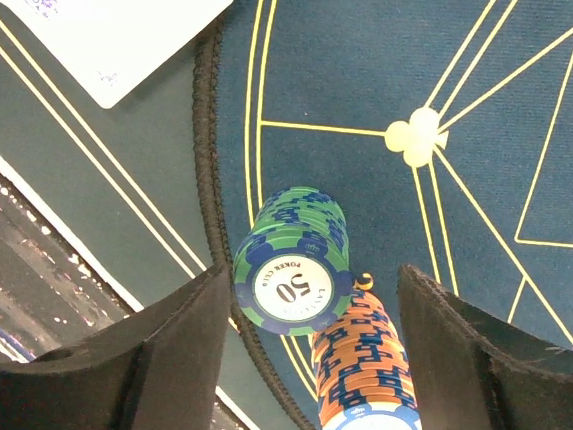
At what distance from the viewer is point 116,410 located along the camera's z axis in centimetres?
6.7

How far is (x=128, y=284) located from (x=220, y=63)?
0.116 meters

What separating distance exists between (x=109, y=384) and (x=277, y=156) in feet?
0.422

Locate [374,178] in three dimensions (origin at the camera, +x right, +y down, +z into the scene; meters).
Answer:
(0.038, -0.015, 0.183)

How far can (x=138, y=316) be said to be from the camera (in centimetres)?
9.9

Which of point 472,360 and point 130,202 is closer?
point 472,360

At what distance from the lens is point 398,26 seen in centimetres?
15.8

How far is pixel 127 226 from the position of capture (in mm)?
204

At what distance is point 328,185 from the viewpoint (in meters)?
0.185

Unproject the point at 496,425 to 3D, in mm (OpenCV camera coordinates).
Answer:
(34, 34, 67)

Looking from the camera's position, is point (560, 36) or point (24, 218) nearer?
point (560, 36)

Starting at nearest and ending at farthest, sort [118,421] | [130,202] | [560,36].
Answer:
[118,421], [560,36], [130,202]

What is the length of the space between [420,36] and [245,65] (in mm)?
67

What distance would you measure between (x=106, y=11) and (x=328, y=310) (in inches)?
4.97

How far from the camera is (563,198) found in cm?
18.1

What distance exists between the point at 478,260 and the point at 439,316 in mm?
113

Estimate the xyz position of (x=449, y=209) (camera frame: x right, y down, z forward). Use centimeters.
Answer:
(7.2, -0.2, 18.6)

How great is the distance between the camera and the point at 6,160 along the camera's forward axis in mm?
193

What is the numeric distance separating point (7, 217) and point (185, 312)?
147 mm

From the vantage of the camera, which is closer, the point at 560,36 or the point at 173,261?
the point at 560,36

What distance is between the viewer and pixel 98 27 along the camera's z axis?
152 millimetres

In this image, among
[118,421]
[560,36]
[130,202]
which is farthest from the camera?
[130,202]

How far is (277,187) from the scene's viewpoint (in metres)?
0.187
